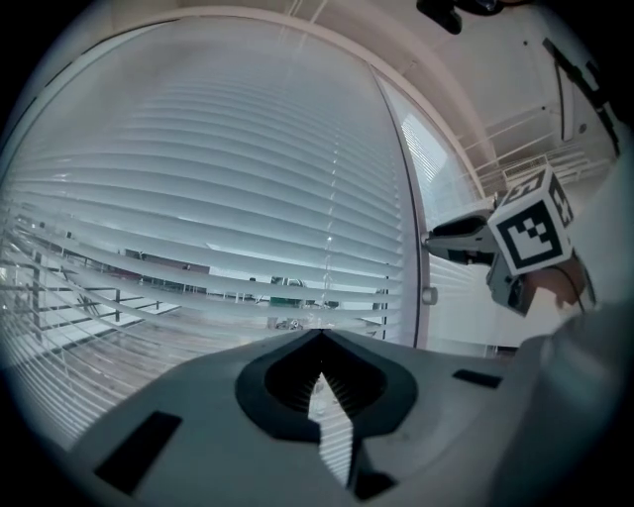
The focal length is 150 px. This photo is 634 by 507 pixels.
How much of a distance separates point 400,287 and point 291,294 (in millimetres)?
192

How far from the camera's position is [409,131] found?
42.3cm

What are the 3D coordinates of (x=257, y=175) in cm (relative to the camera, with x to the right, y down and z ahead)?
(-7.6, -9.7, 16.6)

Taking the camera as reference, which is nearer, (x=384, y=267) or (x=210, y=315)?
(x=210, y=315)

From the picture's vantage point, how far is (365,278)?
0.211 meters

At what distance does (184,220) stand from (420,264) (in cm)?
33.5

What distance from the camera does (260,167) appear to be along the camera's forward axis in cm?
16.9

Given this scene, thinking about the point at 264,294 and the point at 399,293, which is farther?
the point at 399,293

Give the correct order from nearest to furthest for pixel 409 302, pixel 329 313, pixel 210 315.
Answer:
pixel 210 315 < pixel 329 313 < pixel 409 302

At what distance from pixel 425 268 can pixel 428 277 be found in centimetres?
1.8

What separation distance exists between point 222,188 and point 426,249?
0.312 metres

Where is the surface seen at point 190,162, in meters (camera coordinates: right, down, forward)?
(-0.154, -0.110, 0.132)

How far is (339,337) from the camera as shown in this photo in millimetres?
90

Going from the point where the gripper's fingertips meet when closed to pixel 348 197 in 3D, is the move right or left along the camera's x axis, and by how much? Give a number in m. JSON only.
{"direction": "right", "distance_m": 0.039}

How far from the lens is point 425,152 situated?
1.457 feet

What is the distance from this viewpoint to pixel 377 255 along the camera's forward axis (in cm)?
22.8

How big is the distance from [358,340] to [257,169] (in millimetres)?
208

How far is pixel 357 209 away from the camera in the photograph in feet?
0.737

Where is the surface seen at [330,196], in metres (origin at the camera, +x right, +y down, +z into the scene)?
(0.018, -0.082, 0.207)

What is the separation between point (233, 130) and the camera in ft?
0.519

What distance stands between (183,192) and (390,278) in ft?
1.025

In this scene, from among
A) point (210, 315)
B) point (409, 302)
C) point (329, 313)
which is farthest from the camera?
point (409, 302)

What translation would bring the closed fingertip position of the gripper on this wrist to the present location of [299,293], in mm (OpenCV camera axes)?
(-29, -7, 59)

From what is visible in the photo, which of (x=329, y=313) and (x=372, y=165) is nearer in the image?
(x=329, y=313)

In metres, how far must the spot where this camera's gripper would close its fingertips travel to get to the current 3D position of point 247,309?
0.089

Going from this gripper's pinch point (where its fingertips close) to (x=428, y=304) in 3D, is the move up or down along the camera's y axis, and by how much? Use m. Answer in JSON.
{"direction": "down", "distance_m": 0.032}

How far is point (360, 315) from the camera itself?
7.87 inches
